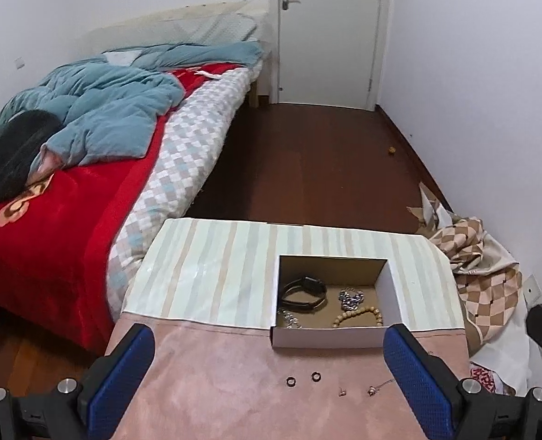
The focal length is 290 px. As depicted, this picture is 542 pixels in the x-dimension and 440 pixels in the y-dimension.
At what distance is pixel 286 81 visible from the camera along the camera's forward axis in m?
2.19

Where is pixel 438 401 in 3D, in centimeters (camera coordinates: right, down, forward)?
(4.9, 5.2, 5.9)

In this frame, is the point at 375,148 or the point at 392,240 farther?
the point at 375,148

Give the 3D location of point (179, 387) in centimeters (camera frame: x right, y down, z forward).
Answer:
(-12.6, 22.6, 32.4)

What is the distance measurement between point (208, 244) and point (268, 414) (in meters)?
0.32

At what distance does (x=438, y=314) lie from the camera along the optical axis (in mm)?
407

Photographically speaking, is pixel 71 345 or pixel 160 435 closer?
pixel 160 435

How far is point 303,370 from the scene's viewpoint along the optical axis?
13.80 inches

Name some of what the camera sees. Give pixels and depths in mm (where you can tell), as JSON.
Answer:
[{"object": "striped cloth", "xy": [210, 276], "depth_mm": 467}, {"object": "wooden bead bracelet", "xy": [358, 317]}, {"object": "thin silver necklace", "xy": [374, 388]}, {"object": "black bracelet", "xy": [305, 294]}, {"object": "small earring", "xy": [342, 391], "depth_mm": 325}, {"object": "open white cardboard box", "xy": [333, 340], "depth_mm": 351}]

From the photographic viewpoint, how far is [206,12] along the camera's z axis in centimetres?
168.9

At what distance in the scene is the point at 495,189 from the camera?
85.4cm

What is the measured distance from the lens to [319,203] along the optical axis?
4.341 ft

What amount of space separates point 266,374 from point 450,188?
131.0 centimetres

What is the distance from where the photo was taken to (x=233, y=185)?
1.41m

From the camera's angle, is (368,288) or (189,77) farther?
(189,77)

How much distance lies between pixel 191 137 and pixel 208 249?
44.7cm

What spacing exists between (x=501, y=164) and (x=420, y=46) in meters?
1.01

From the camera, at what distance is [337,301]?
43.2cm
